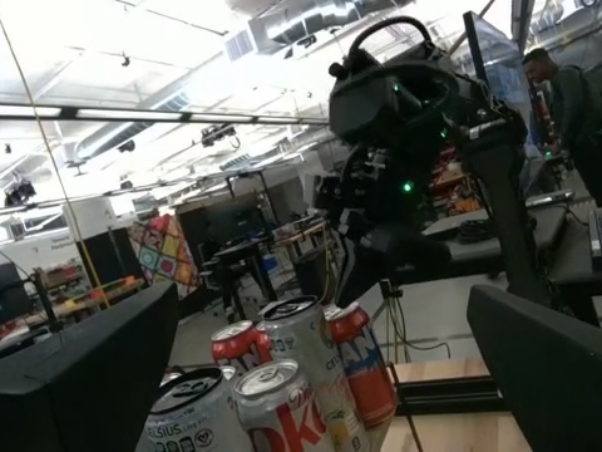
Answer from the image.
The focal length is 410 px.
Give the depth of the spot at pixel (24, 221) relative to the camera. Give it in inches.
The camera is 188.5 inches from the spot at pixel (24, 221).
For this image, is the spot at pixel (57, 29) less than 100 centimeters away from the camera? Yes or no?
No
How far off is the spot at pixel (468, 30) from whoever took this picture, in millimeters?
I'd estimate 829 millimeters.
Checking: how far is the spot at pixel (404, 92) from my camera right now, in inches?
Maybe 13.2 inches.
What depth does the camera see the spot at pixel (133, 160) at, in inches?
Estimated at 203.7 inches.
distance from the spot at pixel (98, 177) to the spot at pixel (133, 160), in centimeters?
My estimate is 49.0 centimeters.
